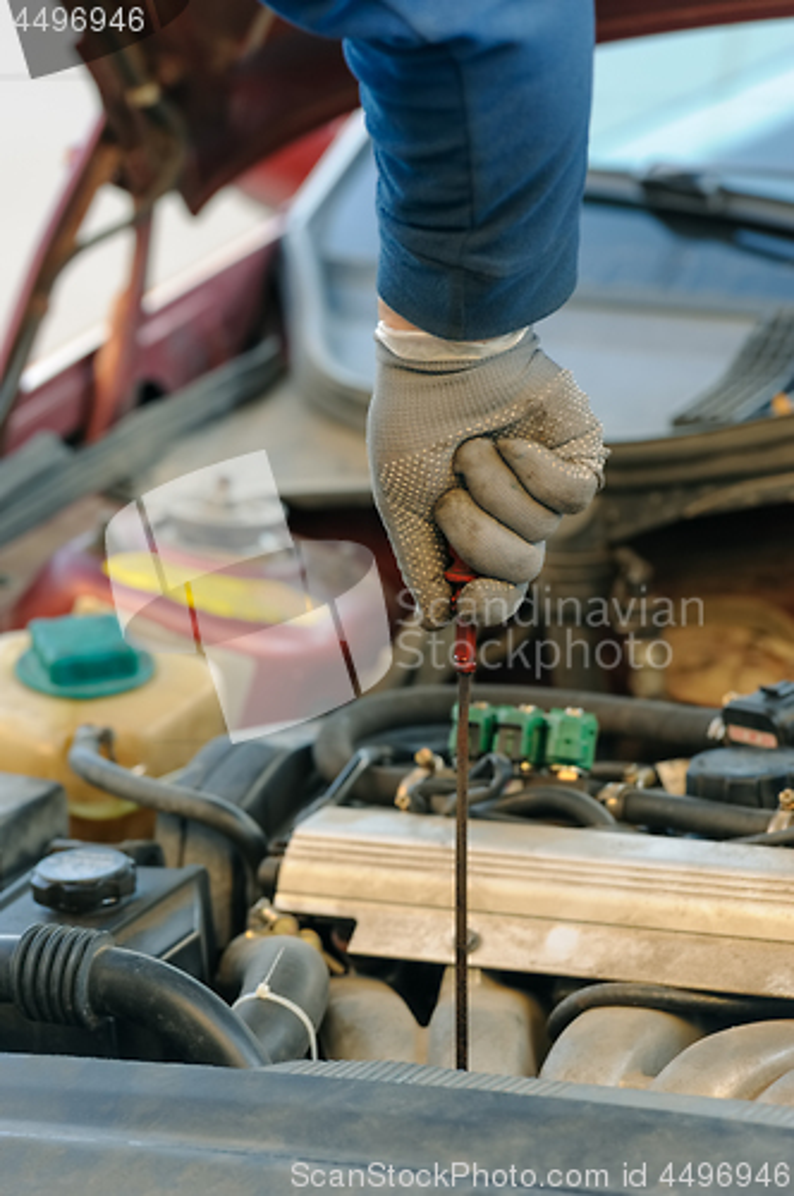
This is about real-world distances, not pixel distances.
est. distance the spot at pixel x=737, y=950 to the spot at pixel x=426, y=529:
0.3 m
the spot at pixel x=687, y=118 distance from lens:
1.9 m
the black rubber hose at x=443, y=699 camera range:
1.3 m
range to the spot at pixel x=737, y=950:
1.1 m
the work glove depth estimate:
1.0 m
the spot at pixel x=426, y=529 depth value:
1.0 m
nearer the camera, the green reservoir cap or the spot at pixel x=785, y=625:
the green reservoir cap
